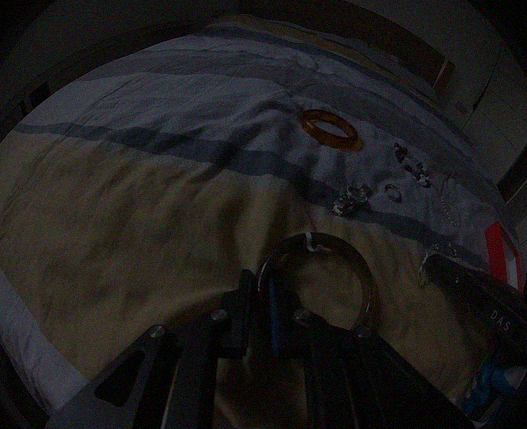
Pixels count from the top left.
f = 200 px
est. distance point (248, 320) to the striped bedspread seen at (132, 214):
4.3 inches.
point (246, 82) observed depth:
9.8 inches.
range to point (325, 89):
12.1 inches.
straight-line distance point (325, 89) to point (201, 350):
16.2 inches.
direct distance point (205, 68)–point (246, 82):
4.6 inches.
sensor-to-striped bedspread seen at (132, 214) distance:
4.9 inches.
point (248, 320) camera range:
3.1 inches.
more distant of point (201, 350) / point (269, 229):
Point (269, 229).
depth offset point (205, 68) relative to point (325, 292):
6.7 inches.
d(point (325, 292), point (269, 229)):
2.1 inches.
